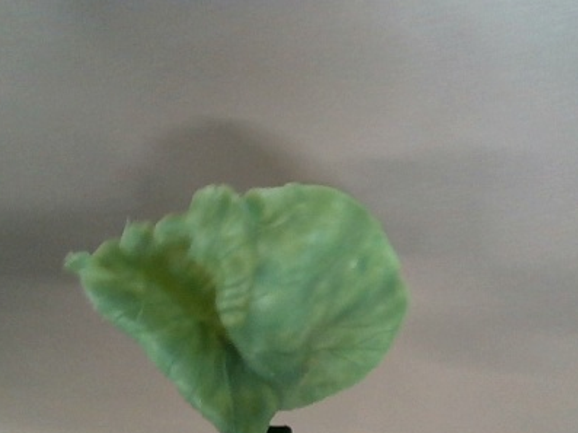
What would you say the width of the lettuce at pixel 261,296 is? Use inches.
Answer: Around 2.7 in across.
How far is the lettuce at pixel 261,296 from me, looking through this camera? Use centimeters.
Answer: Roughly 14.8 cm.
